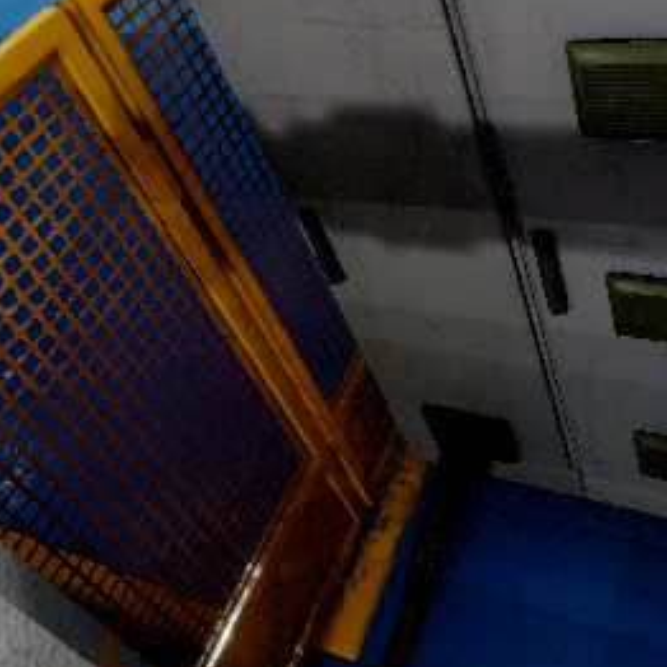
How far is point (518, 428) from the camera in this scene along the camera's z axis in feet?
9.22

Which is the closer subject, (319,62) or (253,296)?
(319,62)

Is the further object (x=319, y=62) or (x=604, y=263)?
(x=604, y=263)

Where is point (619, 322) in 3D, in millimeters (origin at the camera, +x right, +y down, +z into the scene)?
(749, -41, 2090)

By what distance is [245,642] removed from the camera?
110 inches

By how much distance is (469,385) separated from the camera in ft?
8.93

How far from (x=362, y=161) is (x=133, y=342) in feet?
8.69

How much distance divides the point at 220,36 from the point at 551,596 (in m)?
2.13

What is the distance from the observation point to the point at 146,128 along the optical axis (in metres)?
1.99

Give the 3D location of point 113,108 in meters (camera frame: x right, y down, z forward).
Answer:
(-0.51, -0.54, 1.88)

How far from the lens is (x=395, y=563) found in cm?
318

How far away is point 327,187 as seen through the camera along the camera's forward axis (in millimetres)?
2206

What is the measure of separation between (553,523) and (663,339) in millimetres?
1182

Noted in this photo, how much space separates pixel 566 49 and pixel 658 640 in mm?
2004

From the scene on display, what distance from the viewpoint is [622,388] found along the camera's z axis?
2.36 meters

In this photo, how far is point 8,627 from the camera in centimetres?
181

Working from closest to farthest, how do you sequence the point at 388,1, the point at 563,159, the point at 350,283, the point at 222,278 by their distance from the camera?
the point at 388,1 < the point at 563,159 < the point at 222,278 < the point at 350,283

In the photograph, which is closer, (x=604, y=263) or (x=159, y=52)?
(x=604, y=263)

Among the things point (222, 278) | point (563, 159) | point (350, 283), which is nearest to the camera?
point (563, 159)

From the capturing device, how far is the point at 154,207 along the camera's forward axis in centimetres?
209

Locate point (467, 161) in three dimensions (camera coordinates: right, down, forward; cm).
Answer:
(32, -42, 189)

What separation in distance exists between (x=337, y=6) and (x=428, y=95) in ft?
0.94

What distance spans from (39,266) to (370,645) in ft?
10.6
